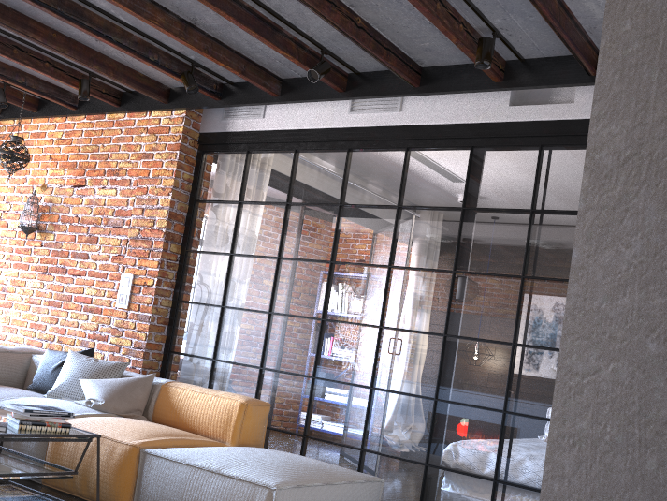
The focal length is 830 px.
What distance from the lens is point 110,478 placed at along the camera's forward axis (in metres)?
4.19

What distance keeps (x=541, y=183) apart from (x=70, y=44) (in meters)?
3.07

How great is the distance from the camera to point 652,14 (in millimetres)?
660

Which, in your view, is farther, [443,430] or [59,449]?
[443,430]

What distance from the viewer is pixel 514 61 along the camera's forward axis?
4.67 m

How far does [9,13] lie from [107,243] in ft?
6.22

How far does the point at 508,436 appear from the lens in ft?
14.9

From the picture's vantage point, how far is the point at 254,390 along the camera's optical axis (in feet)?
18.0

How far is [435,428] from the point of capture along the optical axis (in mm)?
4767

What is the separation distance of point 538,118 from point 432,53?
2.28 feet

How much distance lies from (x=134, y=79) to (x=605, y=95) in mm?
5499

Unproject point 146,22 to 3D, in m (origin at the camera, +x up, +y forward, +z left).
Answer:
(1.25, 4.55, 1.03)

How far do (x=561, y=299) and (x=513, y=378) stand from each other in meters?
0.51

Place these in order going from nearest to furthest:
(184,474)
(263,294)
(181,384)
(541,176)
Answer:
(184,474)
(541,176)
(181,384)
(263,294)

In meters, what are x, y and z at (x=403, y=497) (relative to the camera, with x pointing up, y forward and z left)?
(-1.43, 4.79, -0.41)

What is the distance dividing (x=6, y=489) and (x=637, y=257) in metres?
4.27

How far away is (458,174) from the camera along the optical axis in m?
5.00

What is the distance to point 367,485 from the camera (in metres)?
4.39

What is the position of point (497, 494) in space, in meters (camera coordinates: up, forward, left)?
(-1.33, 4.50, -0.89)

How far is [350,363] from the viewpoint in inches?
203

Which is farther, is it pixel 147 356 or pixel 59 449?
pixel 147 356

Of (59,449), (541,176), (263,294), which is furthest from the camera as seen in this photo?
(263,294)
